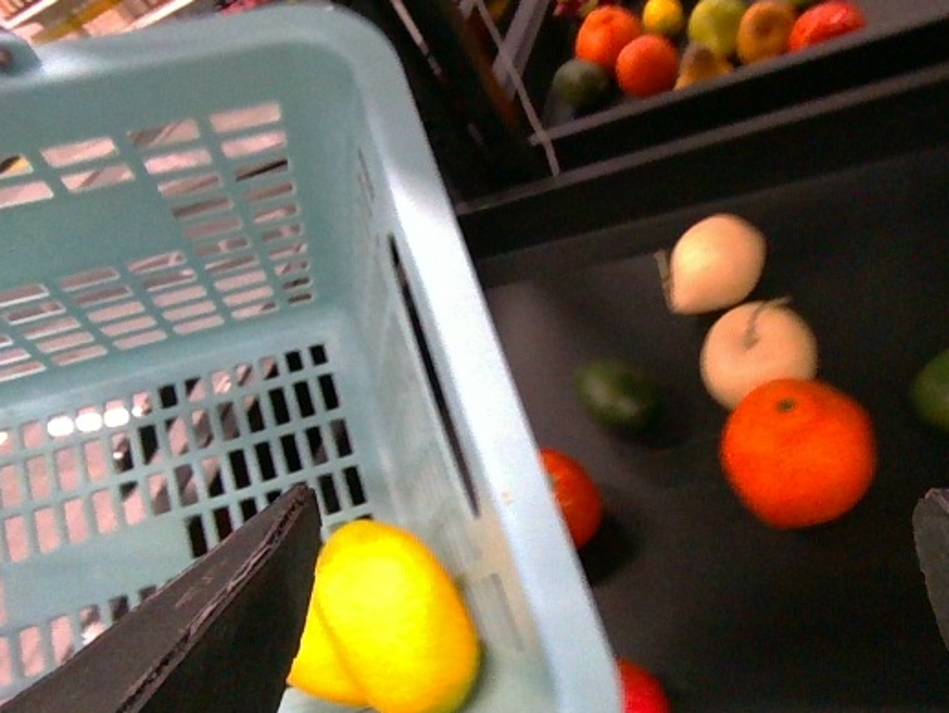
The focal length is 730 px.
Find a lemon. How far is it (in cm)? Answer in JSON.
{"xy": [381, 618], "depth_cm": 28.2}
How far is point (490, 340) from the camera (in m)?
0.226
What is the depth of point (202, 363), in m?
0.394
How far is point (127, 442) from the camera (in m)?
0.376
